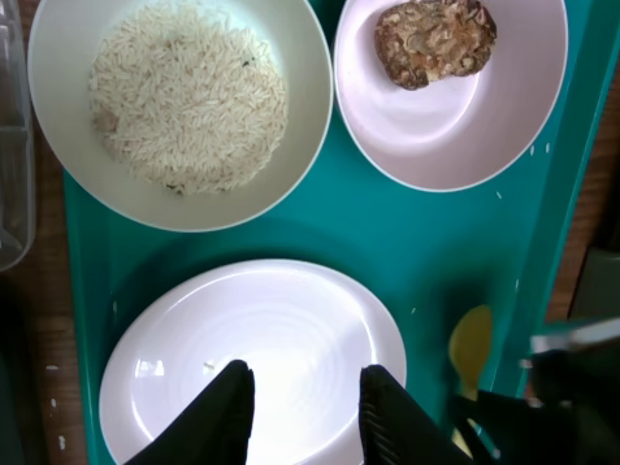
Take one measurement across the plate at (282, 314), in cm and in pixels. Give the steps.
Physical size: about 17.6 cm
Edges: (109, 362), (404, 362)
Apparent size = 404 - 109 = 295 px
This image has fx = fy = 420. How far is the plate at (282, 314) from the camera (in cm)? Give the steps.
Distance = focal length * physical size / apparent size = 420 * 17.6 / 295 = 25.1 cm
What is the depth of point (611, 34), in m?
0.245
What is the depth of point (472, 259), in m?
0.286
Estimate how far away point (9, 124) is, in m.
0.196
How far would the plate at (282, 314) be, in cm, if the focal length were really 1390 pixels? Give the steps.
Distance = focal length * physical size / apparent size = 1390 * 17.6 / 295 = 82.9 cm
